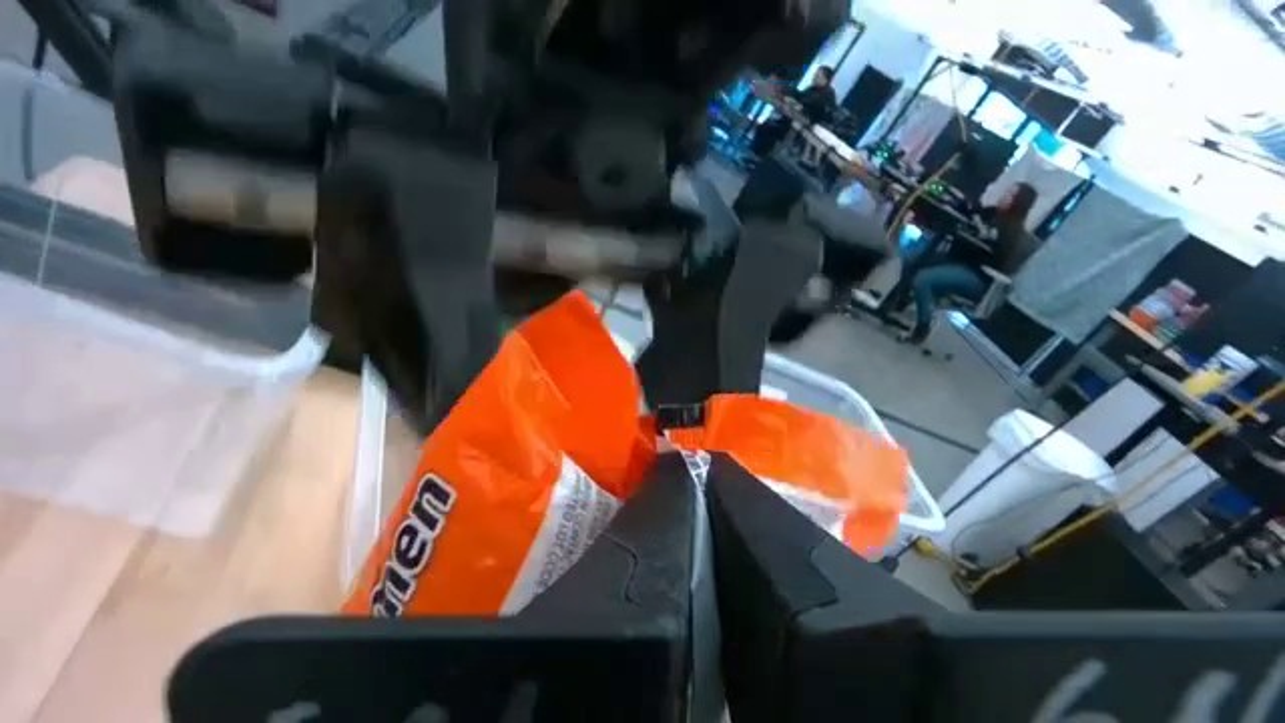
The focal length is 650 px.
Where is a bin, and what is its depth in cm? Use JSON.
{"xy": [1059, 478], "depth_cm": 230.6}
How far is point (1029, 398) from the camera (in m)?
4.804
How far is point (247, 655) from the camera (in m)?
0.035
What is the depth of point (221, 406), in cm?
30.3
